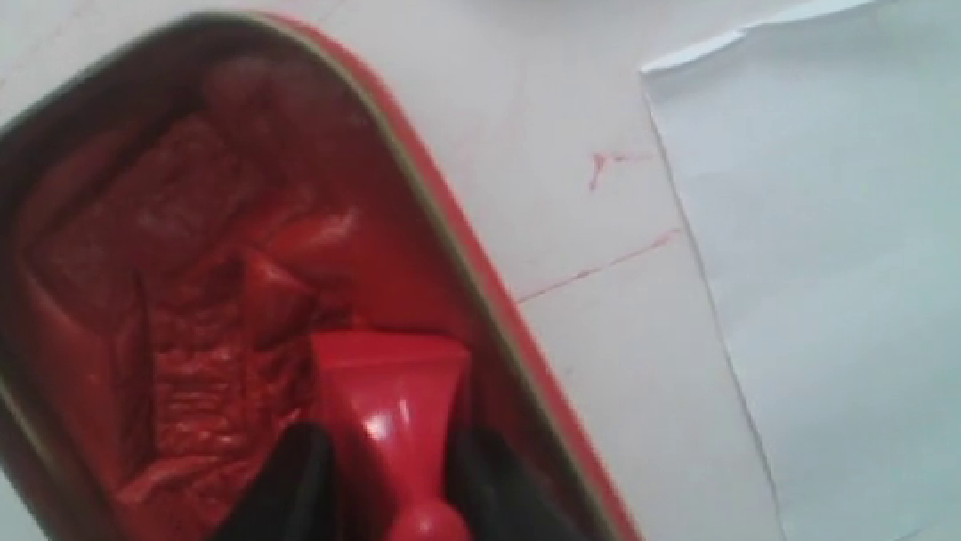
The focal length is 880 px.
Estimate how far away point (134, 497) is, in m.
0.152
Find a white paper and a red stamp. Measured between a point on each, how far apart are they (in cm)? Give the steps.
White paper: pixel (819, 253), depth ≈ 18.3 cm
Red stamp: pixel (383, 383), depth ≈ 11.2 cm
Difference in the image plane ≈ 9.2 cm
Depth difference = 18.3 − 11.2 = 7.1 cm
Total distance = √(difference in the image plane² + depth difference²) = √(9.2² + 7.1²) = 11.6 cm
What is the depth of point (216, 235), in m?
0.146
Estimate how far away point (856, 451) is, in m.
0.191
